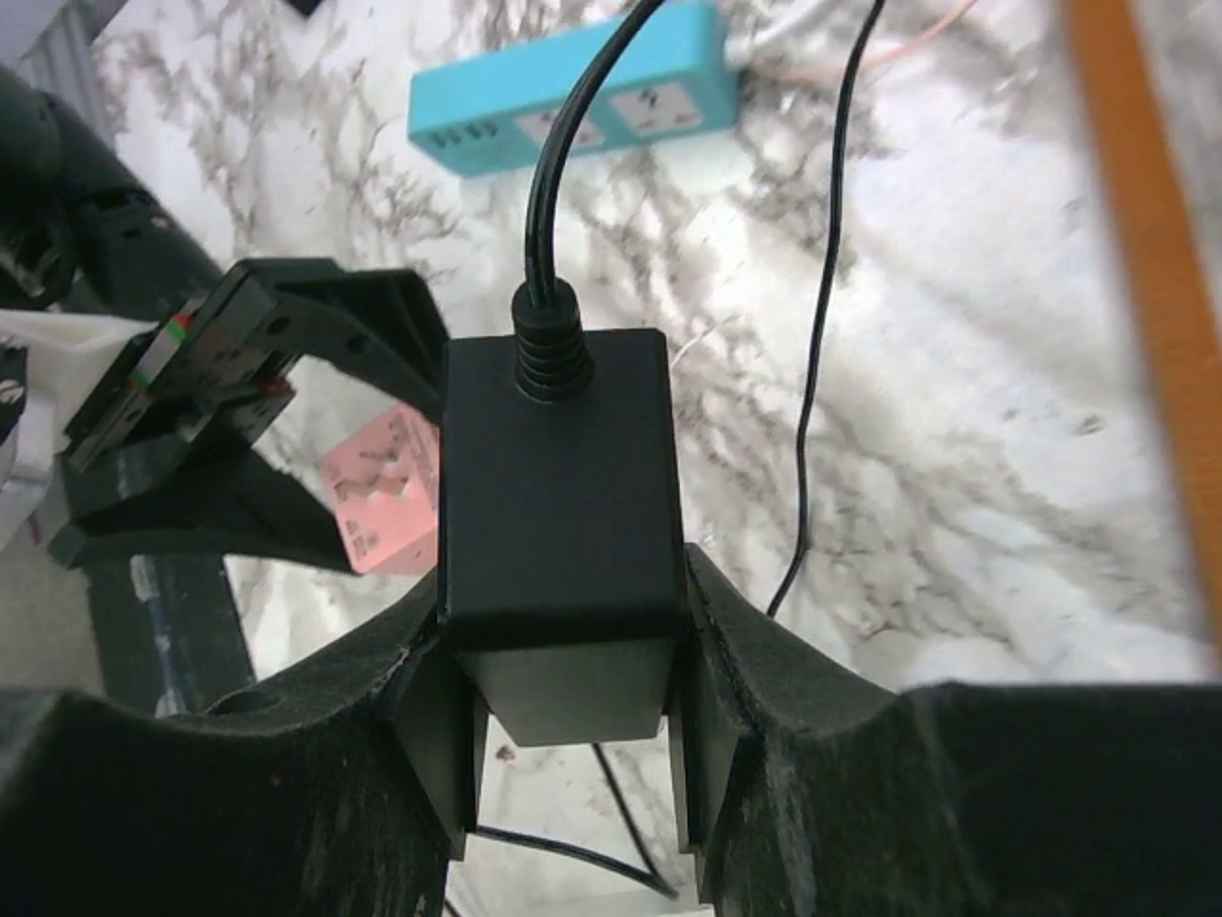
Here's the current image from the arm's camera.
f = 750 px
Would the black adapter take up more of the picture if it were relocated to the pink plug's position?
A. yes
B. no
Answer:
B
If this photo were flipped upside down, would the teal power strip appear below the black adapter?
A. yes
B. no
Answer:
A
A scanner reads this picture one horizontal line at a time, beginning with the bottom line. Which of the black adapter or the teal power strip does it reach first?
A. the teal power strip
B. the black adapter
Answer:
B
